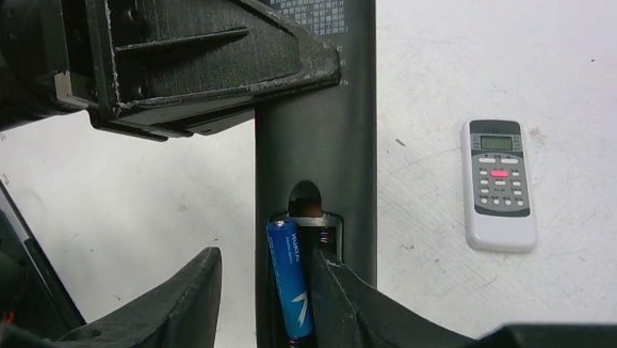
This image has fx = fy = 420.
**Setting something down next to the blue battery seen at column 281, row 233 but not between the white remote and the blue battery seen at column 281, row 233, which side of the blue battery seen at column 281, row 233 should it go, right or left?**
left

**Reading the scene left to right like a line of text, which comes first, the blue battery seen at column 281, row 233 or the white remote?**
the blue battery

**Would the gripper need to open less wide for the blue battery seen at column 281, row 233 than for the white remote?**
yes

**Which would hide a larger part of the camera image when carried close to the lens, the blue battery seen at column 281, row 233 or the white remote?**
the white remote

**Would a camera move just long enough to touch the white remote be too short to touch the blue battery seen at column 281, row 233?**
no

